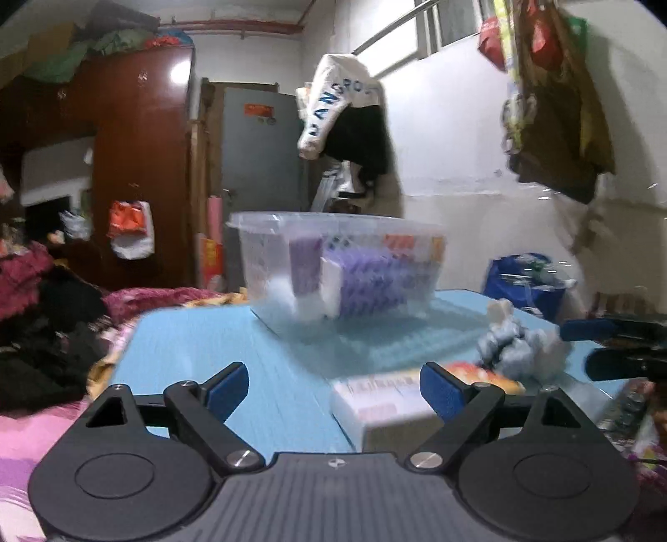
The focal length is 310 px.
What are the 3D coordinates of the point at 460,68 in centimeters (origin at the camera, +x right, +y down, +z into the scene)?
(50.5, -91.2, 90.6)

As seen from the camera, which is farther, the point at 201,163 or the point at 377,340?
the point at 201,163

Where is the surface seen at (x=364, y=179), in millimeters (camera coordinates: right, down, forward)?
(154, -600, 1493)

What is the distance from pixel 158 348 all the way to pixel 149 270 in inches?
88.68

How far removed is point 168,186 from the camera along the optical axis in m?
2.032

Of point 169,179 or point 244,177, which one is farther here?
point 244,177

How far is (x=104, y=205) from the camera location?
1840mm

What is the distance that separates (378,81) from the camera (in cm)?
141.0

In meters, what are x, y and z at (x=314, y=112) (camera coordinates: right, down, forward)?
(-0.086, -0.830, 1.216)

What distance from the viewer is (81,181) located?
2.011m

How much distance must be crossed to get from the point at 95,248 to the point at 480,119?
2613 mm

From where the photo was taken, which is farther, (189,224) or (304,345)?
(189,224)

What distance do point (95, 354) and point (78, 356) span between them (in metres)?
0.064

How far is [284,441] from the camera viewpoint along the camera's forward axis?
0.181 metres

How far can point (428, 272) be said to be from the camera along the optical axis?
403 mm

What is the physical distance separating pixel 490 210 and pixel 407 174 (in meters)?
0.523

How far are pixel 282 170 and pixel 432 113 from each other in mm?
1830

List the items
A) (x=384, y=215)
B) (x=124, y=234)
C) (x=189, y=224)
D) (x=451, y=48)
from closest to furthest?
(x=451, y=48), (x=384, y=215), (x=124, y=234), (x=189, y=224)

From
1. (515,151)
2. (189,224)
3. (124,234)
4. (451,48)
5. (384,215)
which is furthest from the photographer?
(189,224)

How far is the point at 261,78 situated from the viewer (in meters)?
2.468

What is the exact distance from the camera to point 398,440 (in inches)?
6.12

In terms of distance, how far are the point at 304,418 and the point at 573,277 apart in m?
0.854

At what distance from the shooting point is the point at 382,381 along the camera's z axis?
0.653 feet
